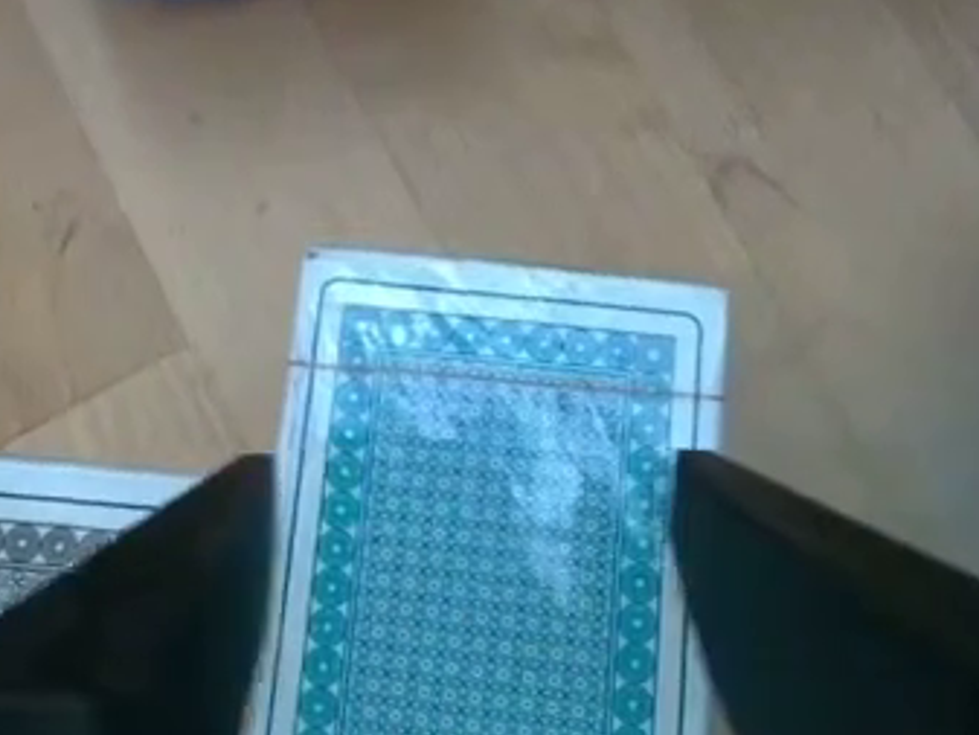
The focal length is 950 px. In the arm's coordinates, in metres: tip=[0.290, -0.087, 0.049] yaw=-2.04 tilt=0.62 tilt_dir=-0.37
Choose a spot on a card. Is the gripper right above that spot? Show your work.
Card: at (480, 701)
Where the gripper would land: (464, 504)
Error right in the image: about 0.001 m
Error up in the image: about -0.027 m
Image right, in the arm's axes = (cos(yaw), sin(yaw)) = (cos(-2.04), sin(-2.04)) = (-0.452, -0.892)
Image up, in the arm's axes = (-sin(yaw), cos(yaw)) = (0.892, -0.452)
Move = error right * image right + error up * image up = 0.001 * (-0.452, -0.892) + (-0.027) * (0.892, -0.452) = (-0.025, 0.011) m
Goal = tip + move = (0.290, -0.087) + (-0.025, 0.011) = (0.265, -0.076) m
Length of the move = sqrt((-0.025)^2 + 0.011^2) = 0.027 m
Lined up (within 0.02 m)? 0.027 >= 0.02, so no
